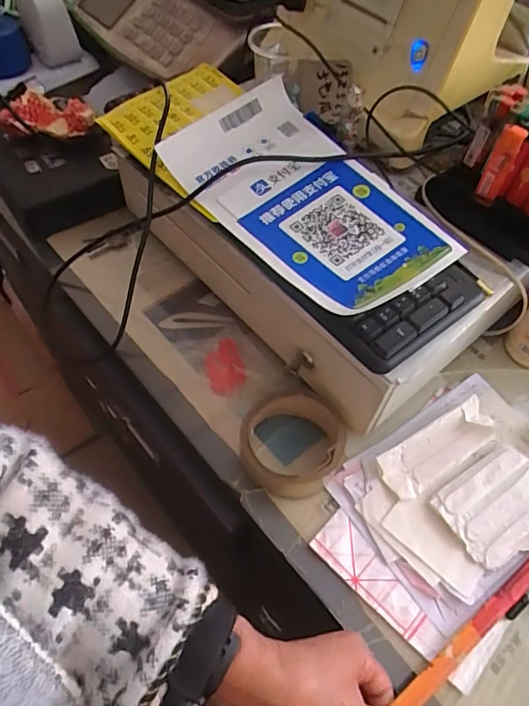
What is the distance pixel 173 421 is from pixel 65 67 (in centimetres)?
63.0

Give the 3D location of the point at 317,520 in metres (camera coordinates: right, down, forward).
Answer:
(0.047, 0.147, 0.434)

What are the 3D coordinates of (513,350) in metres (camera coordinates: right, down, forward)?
(0.269, -0.002, 0.533)

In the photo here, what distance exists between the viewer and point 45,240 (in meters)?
0.59

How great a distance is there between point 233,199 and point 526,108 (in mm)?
278

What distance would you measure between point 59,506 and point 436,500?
1.006ft

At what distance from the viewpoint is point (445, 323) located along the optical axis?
399 mm

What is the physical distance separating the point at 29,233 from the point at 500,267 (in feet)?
1.72

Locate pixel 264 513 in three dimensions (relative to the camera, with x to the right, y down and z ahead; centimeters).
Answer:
(0.0, 14.2, 43.6)

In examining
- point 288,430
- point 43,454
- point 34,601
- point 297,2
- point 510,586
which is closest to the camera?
point 34,601

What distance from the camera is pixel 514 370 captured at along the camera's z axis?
525 mm

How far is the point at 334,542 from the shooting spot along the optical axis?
420mm

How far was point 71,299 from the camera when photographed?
1.864ft

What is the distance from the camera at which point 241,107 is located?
48.9cm

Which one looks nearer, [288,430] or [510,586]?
[510,586]

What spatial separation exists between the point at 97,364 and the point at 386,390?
1.041 feet

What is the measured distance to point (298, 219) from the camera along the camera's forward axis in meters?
0.44

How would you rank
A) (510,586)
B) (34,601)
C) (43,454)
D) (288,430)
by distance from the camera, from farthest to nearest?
1. (288,430)
2. (510,586)
3. (43,454)
4. (34,601)

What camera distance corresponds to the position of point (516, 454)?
0.46 metres

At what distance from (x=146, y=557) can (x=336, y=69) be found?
1.658 ft

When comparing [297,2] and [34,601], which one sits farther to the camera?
[297,2]

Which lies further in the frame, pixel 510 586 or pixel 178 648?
pixel 510 586

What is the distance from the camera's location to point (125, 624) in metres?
0.29
